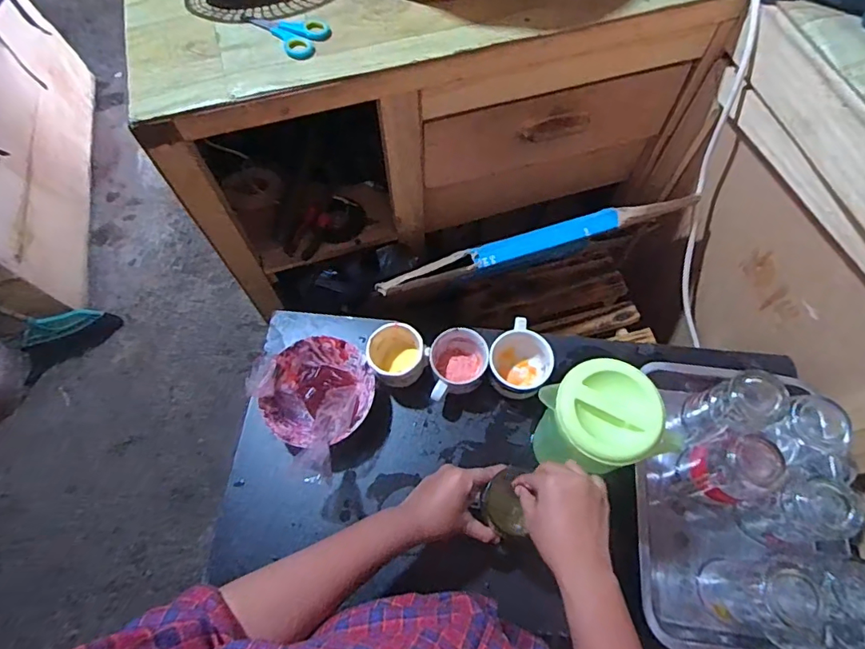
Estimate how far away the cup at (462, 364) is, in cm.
70.2
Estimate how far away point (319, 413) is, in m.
0.627
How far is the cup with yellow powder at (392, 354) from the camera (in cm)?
70.2
